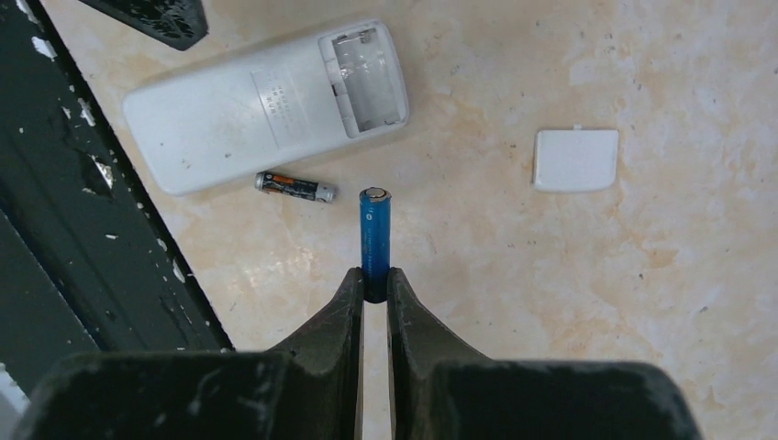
- the dark battery at <295, 186> distance from the white battery cover at <575, 159> (millimetres): 158
- the remote breadth (millimetres): 53
- range the remote at <248, 110> to the blue battery at <374, 234> (millimetres): 101
